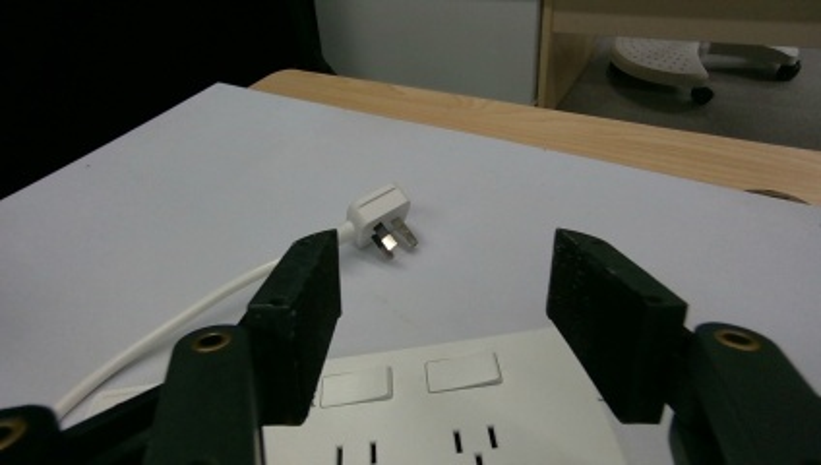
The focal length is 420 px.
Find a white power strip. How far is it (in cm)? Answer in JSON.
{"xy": [486, 402], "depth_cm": 16.1}
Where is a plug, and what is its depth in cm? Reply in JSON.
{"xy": [374, 225], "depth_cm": 24.6}
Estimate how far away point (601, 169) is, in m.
0.29
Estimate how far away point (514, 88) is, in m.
1.37
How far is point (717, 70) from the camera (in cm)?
153.8
